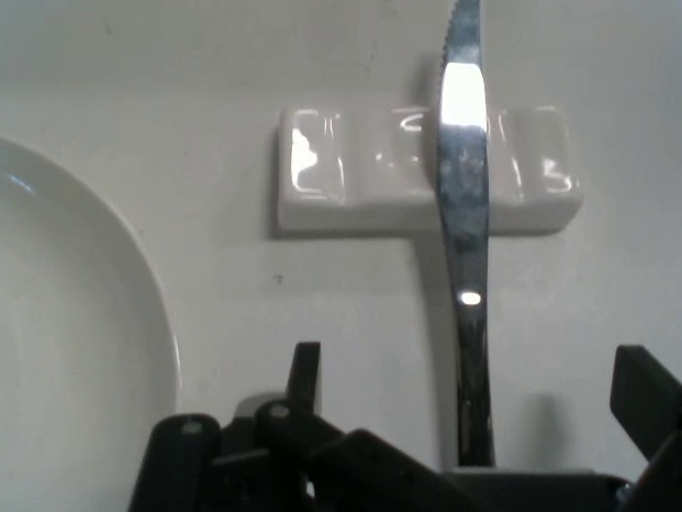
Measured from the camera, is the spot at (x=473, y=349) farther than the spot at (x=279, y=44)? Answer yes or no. No
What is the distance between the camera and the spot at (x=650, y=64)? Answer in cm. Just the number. 26.9
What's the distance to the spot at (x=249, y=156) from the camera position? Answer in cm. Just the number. 24.9
